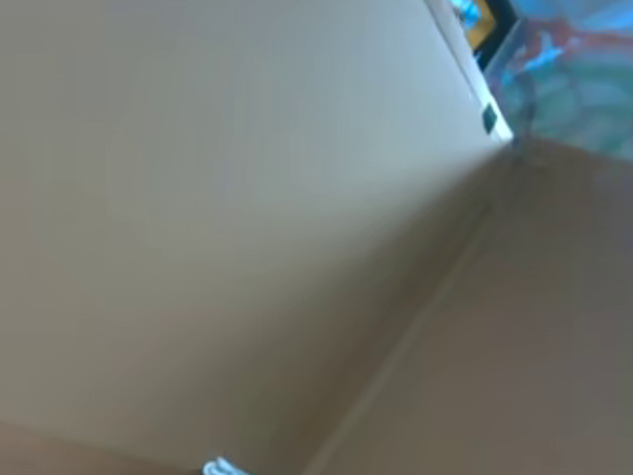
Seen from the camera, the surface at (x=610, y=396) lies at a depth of 0.942 meters.
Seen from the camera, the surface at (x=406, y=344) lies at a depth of 1.140 meters.
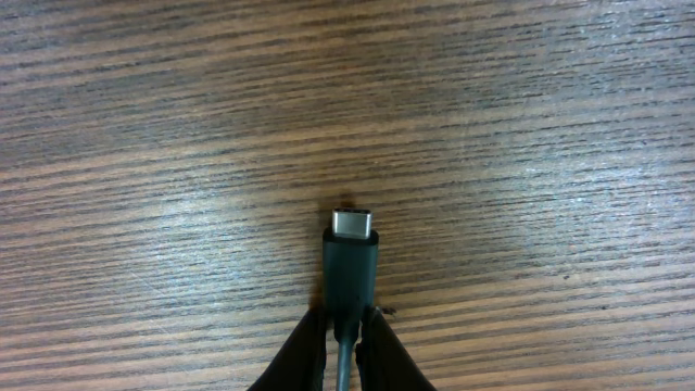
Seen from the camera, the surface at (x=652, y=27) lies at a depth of 0.061 meters.
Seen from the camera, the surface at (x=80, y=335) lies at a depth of 0.096 meters.
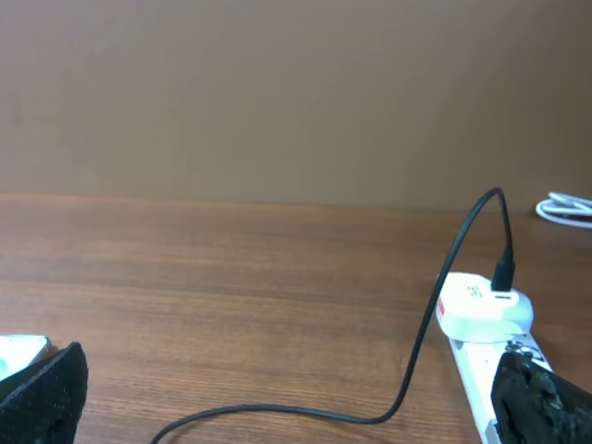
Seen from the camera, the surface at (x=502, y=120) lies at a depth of 0.578 meters.
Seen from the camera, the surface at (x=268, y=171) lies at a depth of 0.631 meters.
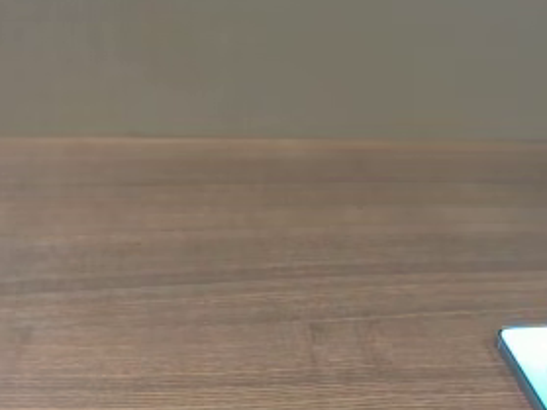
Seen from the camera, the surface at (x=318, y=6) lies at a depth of 0.583 meters.
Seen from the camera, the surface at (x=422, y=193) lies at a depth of 0.555 meters.
